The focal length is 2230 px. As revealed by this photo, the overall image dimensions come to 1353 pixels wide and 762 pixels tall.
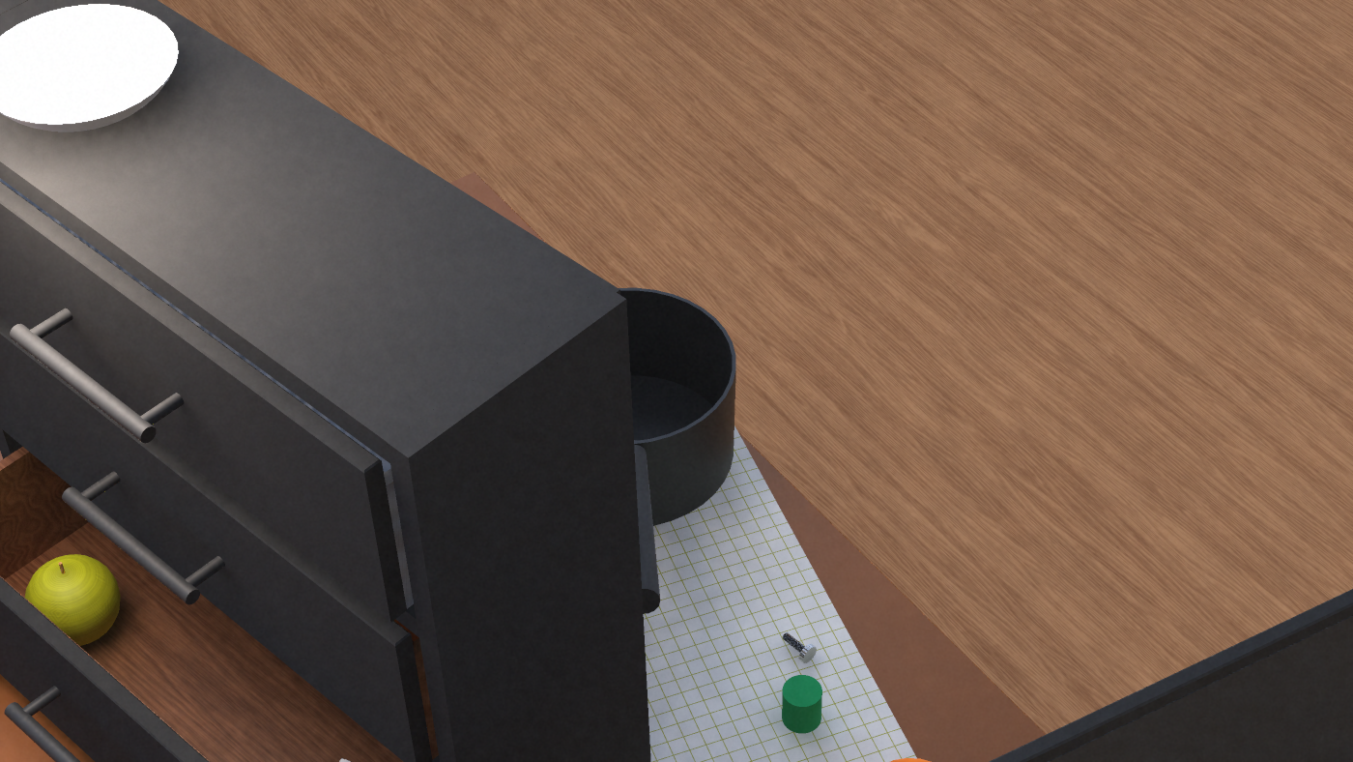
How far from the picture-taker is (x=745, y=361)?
2.889 m

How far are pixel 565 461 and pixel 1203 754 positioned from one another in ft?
1.276

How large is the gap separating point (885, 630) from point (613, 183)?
5.297 ft

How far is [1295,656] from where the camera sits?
1044 mm

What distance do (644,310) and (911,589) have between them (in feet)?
3.126

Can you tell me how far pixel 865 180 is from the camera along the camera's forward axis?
3142mm

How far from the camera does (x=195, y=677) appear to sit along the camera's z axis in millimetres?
1579

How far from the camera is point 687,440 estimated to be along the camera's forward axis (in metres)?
1.644

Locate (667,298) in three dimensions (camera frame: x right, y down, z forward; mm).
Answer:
(-7, -65, 1741)

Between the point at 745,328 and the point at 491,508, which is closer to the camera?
the point at 491,508

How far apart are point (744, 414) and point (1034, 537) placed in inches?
15.85

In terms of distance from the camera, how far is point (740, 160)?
10.436 feet

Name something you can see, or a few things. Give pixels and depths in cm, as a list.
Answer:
- cylinder (801, 704): 153.5 cm

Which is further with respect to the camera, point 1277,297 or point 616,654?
point 1277,297

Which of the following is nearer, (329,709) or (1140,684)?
(329,709)

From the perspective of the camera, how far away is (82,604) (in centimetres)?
156.3

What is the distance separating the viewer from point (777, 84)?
3304 mm

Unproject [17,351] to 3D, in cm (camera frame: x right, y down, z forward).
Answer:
(-42.6, -1.9, 144.3)
